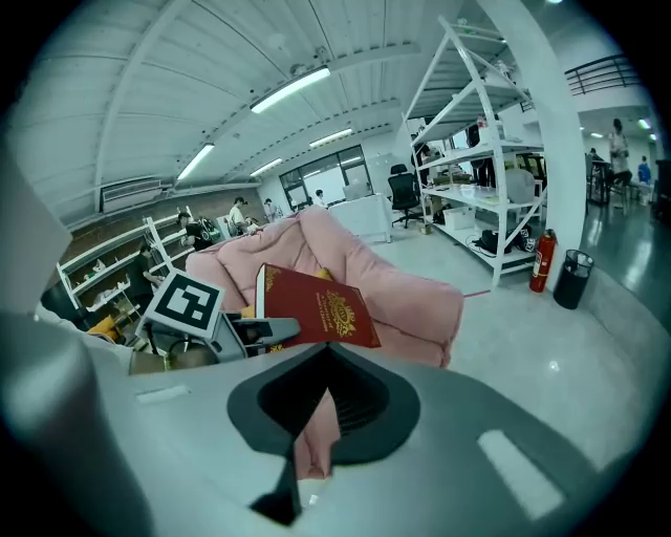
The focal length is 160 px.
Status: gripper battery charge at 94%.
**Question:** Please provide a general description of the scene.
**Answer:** The photo shows a large indoor workspace with a pale ceiling, strip lights and tall white shelving. A pink upholstered seat is in the centre, with a dark red book in front of it near the gripper. Several people and desks are visible in the background.

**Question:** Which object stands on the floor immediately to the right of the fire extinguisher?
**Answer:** A black waste bin stands immediately to the right of the fire extinguisher.

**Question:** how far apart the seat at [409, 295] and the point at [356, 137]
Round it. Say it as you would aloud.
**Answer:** five hundred fifty-one centimetres

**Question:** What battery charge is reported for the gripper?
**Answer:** The reported gripper battery charge is 94%.

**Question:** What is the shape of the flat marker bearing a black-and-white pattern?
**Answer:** The marker is square.

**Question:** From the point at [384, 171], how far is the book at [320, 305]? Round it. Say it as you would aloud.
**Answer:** five hundred twelve centimetres

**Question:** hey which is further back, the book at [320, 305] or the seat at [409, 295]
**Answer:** the seat

